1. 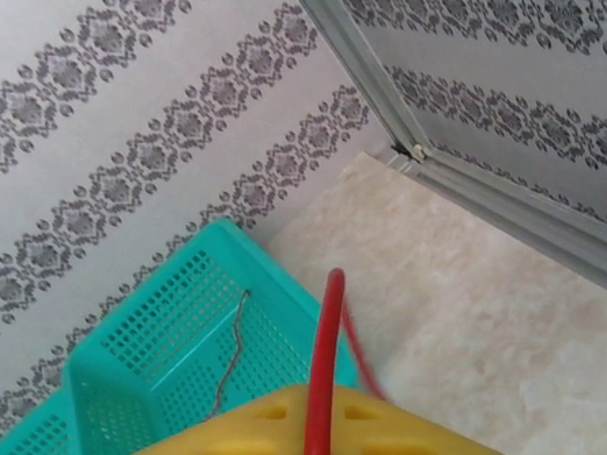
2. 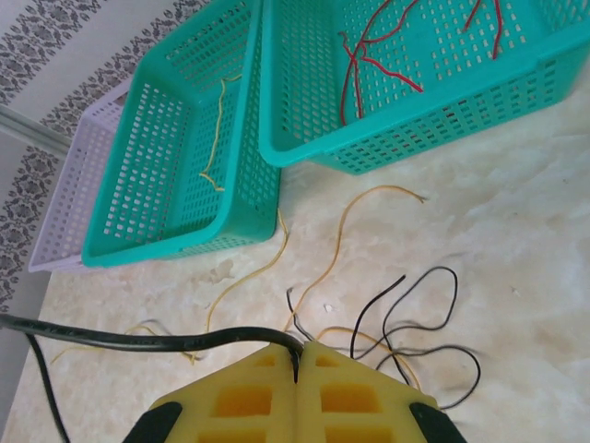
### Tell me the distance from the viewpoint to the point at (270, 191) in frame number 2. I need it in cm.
40.4

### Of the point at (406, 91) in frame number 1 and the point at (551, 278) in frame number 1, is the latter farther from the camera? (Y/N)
N

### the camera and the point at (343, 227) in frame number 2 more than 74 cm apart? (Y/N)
N

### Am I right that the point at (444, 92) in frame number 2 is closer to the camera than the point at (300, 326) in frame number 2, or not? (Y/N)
Y

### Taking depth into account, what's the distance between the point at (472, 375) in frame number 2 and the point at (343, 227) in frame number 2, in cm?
16.8

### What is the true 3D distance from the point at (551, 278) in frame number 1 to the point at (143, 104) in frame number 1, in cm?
47.9

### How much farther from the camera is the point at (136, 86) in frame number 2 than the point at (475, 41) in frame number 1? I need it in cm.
8.0

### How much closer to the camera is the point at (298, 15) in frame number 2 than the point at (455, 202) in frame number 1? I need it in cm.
20.4

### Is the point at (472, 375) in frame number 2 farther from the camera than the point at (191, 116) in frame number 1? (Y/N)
N

